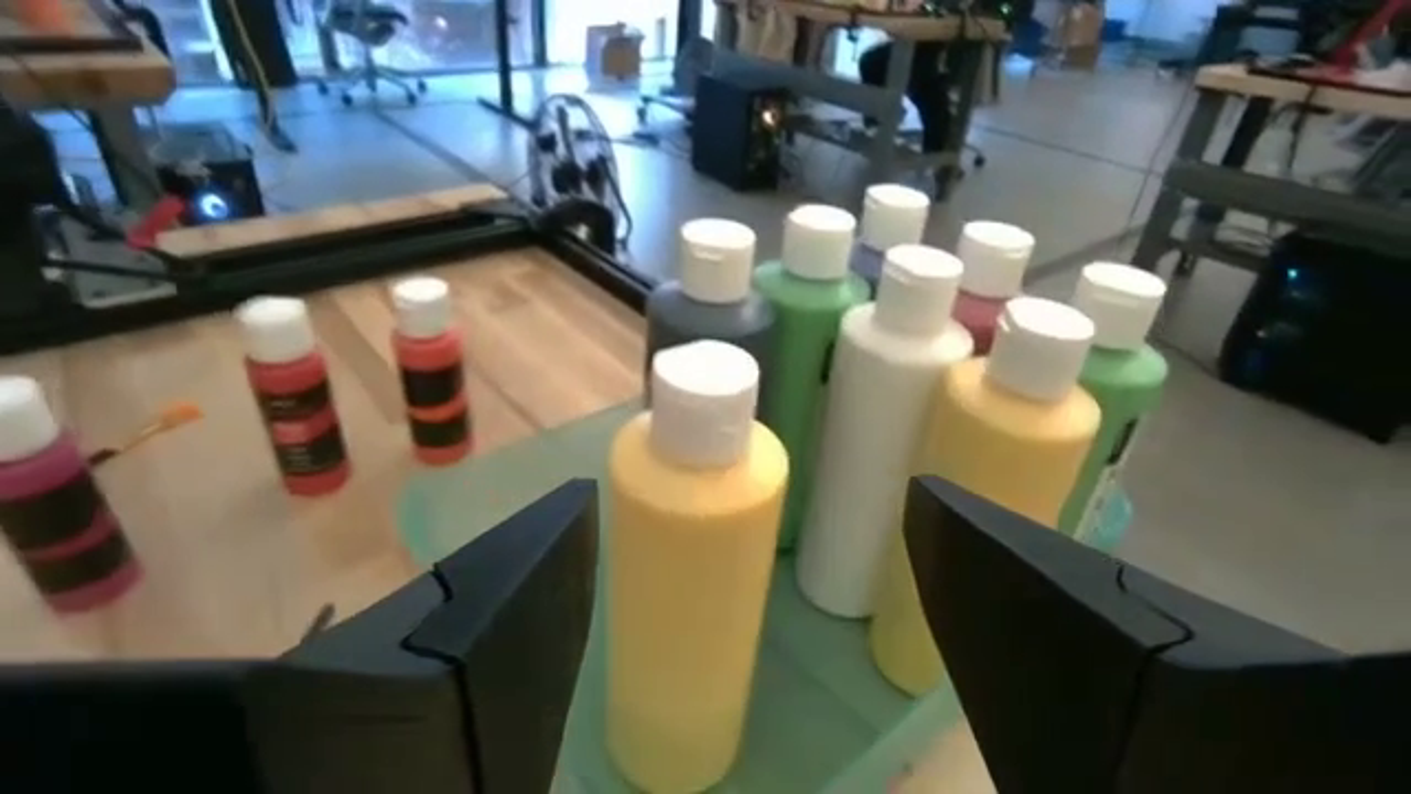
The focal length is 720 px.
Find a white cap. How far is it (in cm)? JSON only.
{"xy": [702, 371], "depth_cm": 18.0}
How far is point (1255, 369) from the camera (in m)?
2.20
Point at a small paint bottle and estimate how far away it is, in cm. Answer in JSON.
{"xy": [287, 367], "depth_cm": 32.8}
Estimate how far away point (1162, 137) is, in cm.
472.1
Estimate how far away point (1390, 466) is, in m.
1.94
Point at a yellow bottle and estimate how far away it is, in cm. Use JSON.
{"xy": [1010, 426], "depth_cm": 22.1}
